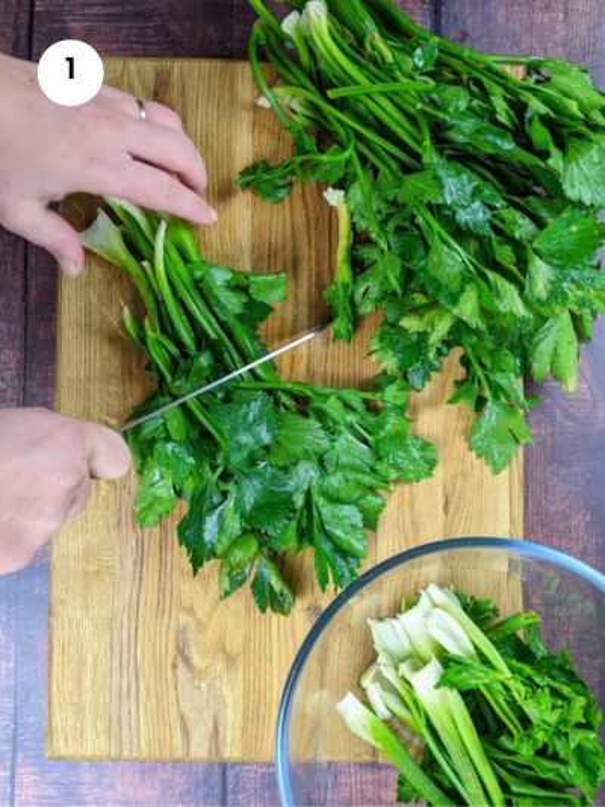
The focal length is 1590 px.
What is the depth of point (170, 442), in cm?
95.1
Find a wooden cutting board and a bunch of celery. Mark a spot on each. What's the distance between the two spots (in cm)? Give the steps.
Wooden cutting board: at (144, 580), depth ≈ 100.7 cm
Bunch of celery: at (250, 423), depth ≈ 93.3 cm
Difference in the image plane ≈ 12.3 cm
Depth difference = 100.7 − 93.3 = 7.4 cm
Distance = √(difference in the image plane² + depth difference²) = √(12.3² + 7.4²) = 14.4 cm
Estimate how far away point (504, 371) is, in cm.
96.7
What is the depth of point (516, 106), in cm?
94.5
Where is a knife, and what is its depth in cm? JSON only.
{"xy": [224, 379], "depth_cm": 95.6}
